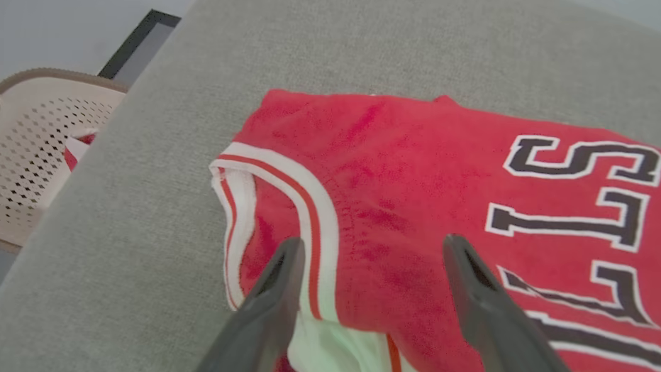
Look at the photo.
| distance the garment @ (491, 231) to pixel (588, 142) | 76 mm |
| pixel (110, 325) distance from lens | 195 mm |
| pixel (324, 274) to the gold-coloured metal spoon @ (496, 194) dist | can't see any gold-coloured metal spoon |
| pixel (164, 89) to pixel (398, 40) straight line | 183 mm |
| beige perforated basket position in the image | (10, 154) |
